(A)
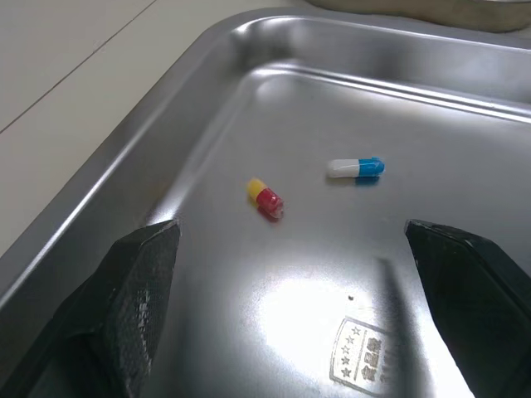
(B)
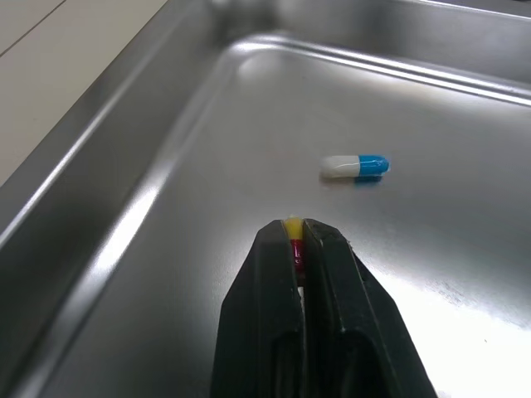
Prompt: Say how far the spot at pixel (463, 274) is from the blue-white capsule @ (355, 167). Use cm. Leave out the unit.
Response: 4.7

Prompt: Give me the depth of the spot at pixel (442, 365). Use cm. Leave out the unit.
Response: 8.8

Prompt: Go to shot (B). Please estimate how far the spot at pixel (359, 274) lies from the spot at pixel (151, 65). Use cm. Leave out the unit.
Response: 10.3

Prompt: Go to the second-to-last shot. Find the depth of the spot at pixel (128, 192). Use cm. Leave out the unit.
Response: 11.8

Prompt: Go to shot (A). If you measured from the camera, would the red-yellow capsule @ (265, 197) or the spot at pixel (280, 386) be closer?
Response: spot at pixel (280, 386)

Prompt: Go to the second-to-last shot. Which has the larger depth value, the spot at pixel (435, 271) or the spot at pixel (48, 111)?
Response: spot at pixel (48, 111)

